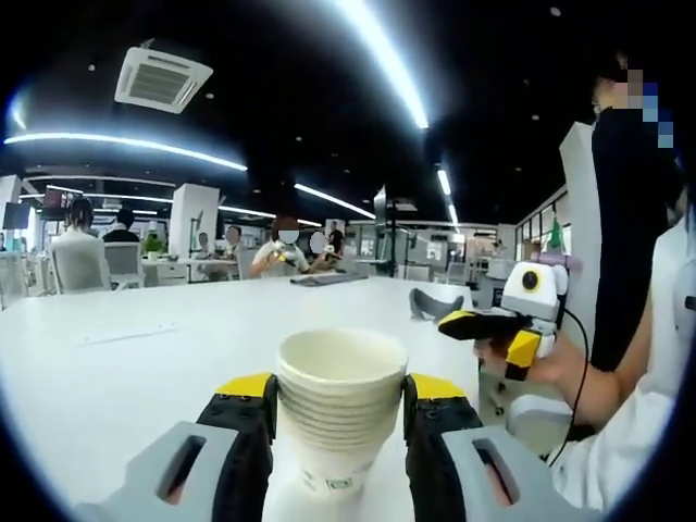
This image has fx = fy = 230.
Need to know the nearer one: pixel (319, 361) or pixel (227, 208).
pixel (319, 361)
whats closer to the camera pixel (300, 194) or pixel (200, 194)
pixel (200, 194)
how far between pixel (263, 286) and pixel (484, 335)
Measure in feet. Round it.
3
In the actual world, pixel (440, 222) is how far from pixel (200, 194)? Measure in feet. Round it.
19
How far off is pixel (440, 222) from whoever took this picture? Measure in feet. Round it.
18
